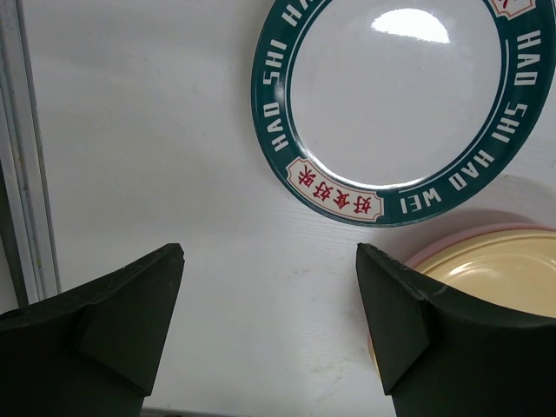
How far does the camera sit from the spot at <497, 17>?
7.9 inches.

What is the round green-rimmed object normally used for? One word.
Serving

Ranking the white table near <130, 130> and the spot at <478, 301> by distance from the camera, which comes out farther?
The white table near <130, 130>.

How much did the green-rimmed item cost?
I can't tell its price from the photo.

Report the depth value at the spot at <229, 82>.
8.6 inches.

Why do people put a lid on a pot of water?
To make it boil faster

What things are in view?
A white plate with a green lettered rim, a yellow dish with a pinkish one beneath it, a white surface and two black gripper fingers are in view.

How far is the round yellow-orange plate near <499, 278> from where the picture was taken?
10.7 inches.

